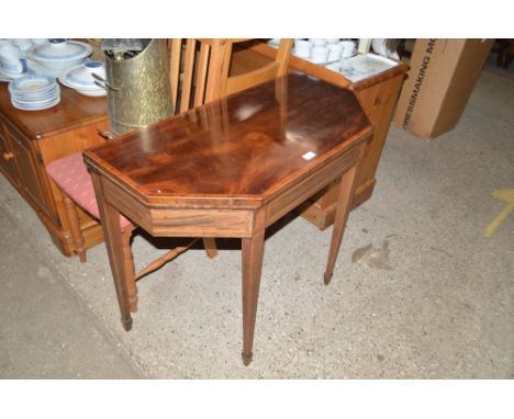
How far away from the viewer does the brass coal bucket sit in meters? A rough figure will do. Leave out the unit.
Answer:
2.0
How far away from the viewer does the mahogany card table sit in meters? A rough figure will do. Leave out the unit.
Answer:
1.8
How far away from the viewer does the cardboard box sit in meters? A rough figure will do. Leave out the unit.
Answer:
3.5
How far away from the viewer does the wooden chair at column 182, row 101 sit in meters? A rough figure will do. Leave out the unit.
Answer:
2.3
Can the hand, opened 0.5 m, get around the cardboard box? Return a boolean.
Answer:
True
Would you say the mahogany card table is wider than 0.4 m? Return a boolean.
Answer:
True
distance the cardboard box at column 439, row 83 and the brass coal bucket at column 138, row 88
(Unit: meters) A rough figure will do. Leave out the unit.
Answer:
2.0
